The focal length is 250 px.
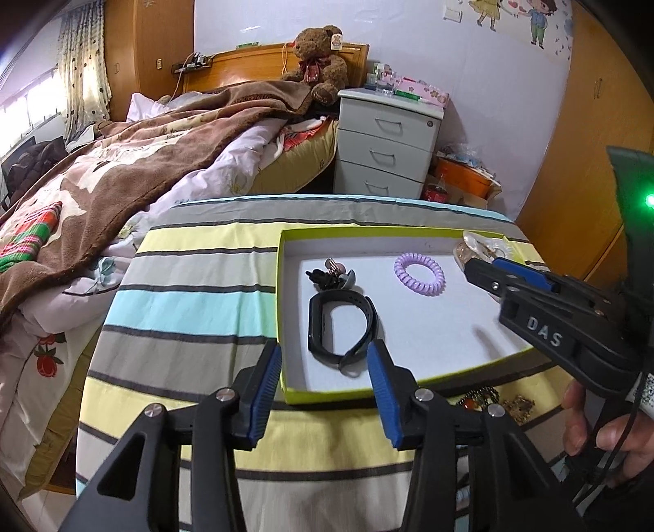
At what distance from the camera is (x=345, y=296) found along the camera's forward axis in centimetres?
20.9

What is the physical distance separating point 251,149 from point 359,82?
0.834 m

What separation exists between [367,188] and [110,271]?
97.3cm

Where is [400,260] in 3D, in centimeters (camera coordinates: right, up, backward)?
(7.7, 2.1, -24.4)

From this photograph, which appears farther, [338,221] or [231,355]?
[338,221]

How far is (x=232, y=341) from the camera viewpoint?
0.186 metres

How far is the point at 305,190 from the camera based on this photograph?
107.4 centimetres

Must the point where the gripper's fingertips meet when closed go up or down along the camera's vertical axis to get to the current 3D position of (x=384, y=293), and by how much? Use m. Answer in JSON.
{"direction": "up", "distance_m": 0.024}

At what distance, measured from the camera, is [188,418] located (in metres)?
0.068

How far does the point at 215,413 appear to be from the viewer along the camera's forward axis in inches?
2.61

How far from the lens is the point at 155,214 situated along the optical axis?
39.4cm

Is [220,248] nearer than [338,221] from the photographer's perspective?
Yes

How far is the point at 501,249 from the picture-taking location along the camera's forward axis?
0.752 feet

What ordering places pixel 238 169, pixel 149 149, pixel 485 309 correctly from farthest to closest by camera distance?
pixel 149 149 > pixel 238 169 > pixel 485 309

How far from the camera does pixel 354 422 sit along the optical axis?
153 millimetres

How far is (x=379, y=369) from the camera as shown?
9.8 centimetres

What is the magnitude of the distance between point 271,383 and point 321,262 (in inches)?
6.43

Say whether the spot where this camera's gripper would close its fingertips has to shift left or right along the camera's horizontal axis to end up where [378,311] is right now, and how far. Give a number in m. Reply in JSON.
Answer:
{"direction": "right", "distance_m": 0.047}

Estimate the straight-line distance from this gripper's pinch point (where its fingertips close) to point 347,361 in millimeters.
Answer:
45

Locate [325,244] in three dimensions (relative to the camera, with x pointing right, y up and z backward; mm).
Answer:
(2, 36, -245)

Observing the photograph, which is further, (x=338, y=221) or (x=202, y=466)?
(x=338, y=221)

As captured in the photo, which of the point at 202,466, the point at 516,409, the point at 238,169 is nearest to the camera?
the point at 202,466

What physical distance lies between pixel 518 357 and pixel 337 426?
18.8 centimetres

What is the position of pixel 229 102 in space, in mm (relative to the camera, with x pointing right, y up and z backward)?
(-423, 813, -869)

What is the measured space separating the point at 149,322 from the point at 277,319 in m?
0.131

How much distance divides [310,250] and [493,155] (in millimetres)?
1355

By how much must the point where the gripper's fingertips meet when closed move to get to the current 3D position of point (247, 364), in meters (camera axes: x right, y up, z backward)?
(-0.057, -0.027, -0.044)
